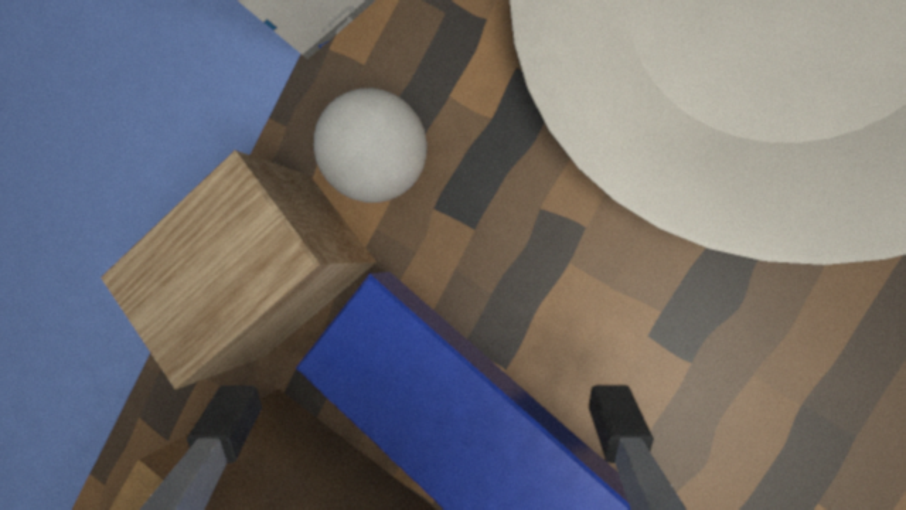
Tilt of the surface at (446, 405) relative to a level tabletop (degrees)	0
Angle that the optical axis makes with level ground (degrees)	79
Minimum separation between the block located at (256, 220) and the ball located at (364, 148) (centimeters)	1.0
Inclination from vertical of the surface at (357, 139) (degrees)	80
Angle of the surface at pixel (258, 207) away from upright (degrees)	90
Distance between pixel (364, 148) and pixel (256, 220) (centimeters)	4.0
